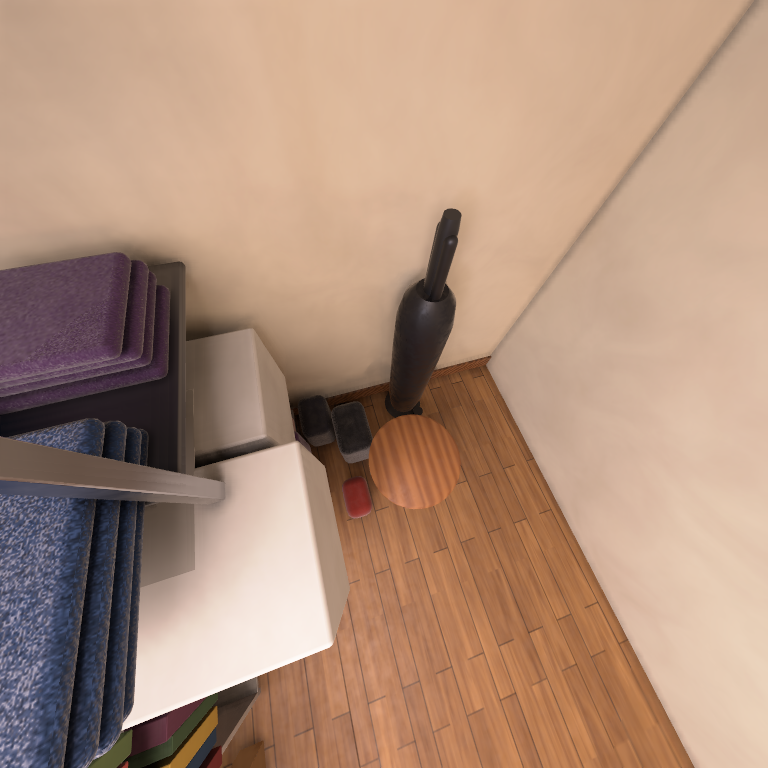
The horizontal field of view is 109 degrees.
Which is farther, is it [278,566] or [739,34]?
[739,34]

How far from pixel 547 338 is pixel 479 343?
1.409 feet

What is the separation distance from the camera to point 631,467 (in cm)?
122.3

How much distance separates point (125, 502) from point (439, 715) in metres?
1.809

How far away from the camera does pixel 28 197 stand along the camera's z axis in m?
0.577

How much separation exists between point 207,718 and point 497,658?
1330 millimetres

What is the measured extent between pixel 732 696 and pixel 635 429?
3.471 ft

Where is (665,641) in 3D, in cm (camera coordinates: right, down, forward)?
(131.0, 119.9, 127.5)

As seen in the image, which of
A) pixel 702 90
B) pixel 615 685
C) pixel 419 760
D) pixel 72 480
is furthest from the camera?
pixel 615 685

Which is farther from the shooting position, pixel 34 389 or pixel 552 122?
pixel 552 122

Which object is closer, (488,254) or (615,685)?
(488,254)

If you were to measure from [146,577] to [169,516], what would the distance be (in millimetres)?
123

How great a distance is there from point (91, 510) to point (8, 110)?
0.698 m

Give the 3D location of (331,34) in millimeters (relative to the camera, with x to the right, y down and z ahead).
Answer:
(-97, -642, 503)

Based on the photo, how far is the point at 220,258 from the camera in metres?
0.813

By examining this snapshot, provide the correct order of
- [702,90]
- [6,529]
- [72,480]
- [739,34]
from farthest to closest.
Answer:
[702,90]
[739,34]
[6,529]
[72,480]

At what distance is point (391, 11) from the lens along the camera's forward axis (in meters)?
0.500

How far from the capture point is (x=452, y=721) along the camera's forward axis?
1.329 meters

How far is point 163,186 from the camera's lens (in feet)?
2.053

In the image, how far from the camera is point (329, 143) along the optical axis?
646 millimetres

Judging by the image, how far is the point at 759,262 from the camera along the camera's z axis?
28.81 inches

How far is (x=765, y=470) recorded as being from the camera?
0.819 meters

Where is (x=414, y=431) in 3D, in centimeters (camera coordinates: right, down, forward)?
(15.0, 23.4, 135.1)
